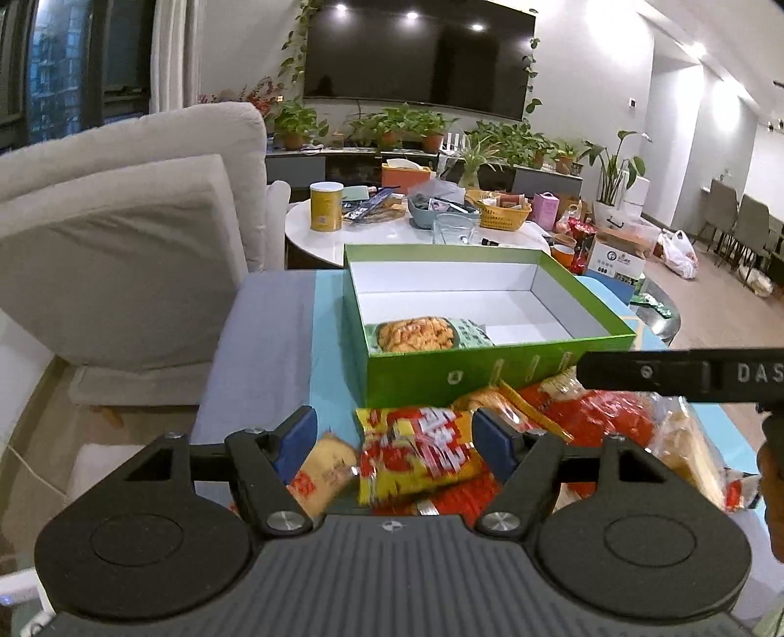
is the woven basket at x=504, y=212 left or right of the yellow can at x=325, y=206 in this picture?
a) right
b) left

a

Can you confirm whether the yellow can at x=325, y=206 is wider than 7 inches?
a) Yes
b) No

b

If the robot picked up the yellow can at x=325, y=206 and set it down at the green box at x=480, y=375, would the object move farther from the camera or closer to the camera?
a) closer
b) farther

a

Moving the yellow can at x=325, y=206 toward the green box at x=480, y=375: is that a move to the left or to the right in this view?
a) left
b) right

b

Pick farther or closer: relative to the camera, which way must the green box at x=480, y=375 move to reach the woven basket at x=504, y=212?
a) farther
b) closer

a

